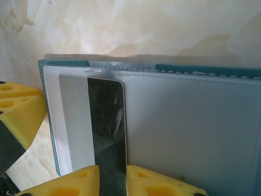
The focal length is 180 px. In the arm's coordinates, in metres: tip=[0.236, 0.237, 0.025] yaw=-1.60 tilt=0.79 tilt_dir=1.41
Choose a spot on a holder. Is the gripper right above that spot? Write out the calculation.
Holder: at (186, 131)
Spot straight below the gripper: (124, 166)
Error right in the image ≈ 0.028 m
Error up in the image ≈ 0.030 m
Image right, in the arm's axes = (cos(yaw), sin(yaw)) = (cos(-1.60), sin(-1.60)) = (-0.029, -1.000)
Image up, in the arm's axes = (-sin(yaw), cos(yaw)) = (1.000, -0.029)
Move = error right × image right + error up × image up = 0.028 × (-0.029, -1.000) + 0.030 × (1.000, -0.029) = (0.029, -0.029) m
Target = tip + move = (0.236, 0.237) + (0.029, -0.029) = (0.265, 0.208) m
Length of the move = √(0.029² + (-0.029)²) = 0.041 m
Lined up (within 0.02 m)? 0.041 ≥ 0.02, so no
